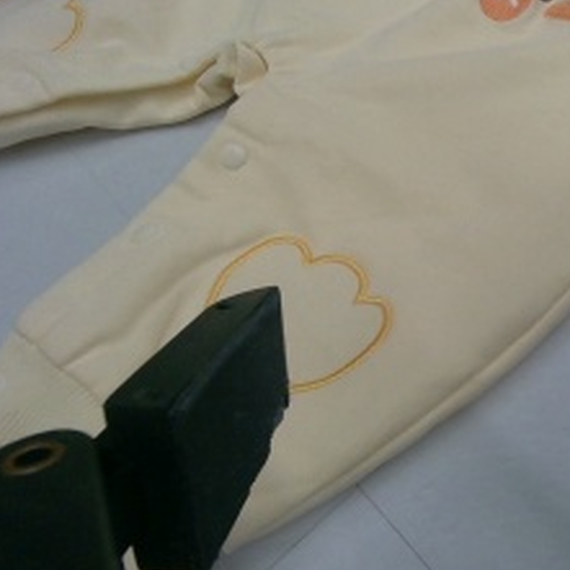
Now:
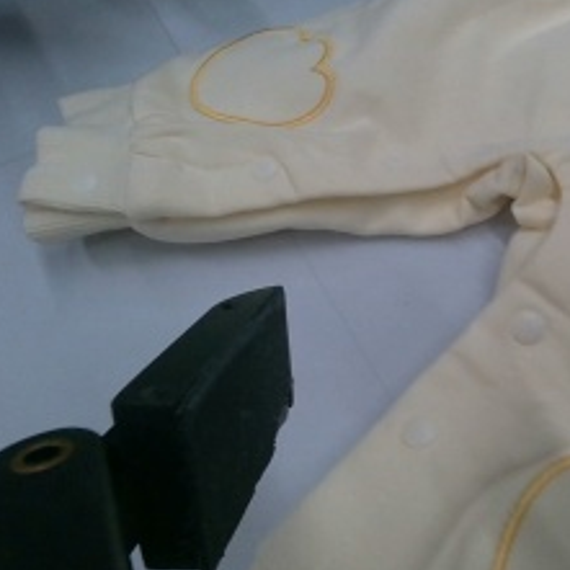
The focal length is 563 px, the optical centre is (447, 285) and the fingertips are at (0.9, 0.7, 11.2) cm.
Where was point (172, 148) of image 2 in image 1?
out of view
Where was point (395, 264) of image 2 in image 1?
[151, 147]
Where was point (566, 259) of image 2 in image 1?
[260, 105]
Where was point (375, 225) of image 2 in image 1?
[129, 118]
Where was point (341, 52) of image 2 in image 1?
out of view
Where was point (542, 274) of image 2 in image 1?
[241, 117]
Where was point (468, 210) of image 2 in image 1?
[202, 95]
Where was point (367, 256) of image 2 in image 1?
[129, 145]
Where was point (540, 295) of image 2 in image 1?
[240, 132]
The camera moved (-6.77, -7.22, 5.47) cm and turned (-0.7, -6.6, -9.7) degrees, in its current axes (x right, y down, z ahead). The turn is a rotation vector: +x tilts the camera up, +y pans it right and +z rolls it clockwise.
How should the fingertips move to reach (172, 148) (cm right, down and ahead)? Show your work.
Match in image 1: out of view, so can't triangulate
Depth ≈ 18.4 cm
Right of the camera = (x - centre x) · depth / focal length = (172 - 447) · 18.4 / 563 = -9.0 cm
Down from the camera = (y - centre y) · depth / focal length = (148 - 285) · 18.4 / 563 = -4.5 cm
Offset = (right, down, depth) - fingertips = (-9.0, -4.5, 18.4) - (0.9, 0.7, 11.2) = (-9.9, -5.2, 7.2) cm
Between the fingers? no
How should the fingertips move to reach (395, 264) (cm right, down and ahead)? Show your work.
Match in image 1: (151, 147)
Lens distortion: small
With the camera's turn undone = (151, 147) rotated by (0.7, 6.6, 9.7) degrees = (254, 106)
Shift in y = 106 - 264 = -158 px
Pixels from centre = 106 - 285 = -179 px
Depth = (focal length · move down - pixels from centre · move ahead) / shift = (563 · (-7.22) - (-179) · 5.47) / (-158) = (-4064.86 - (-979.13)) / (-158) = -3085.73 / (-158) = 19.5 cm
Right of the camera = (x - centre x) · depth / focal length = (395 - 447) · 19.5 / 563 = -1.8 cm
Down from the camera = (y - centre y) · depth / focal length = (264 - 285) · 19.5 / 563 = -0.7 cm
Offset = (right, down, depth) - fingertips = (-1.8, -0.7, 19.5) - (0.9, 0.7, 11.2) = (-2.7, -1.4, 8.3) cm
Between the fingers? no
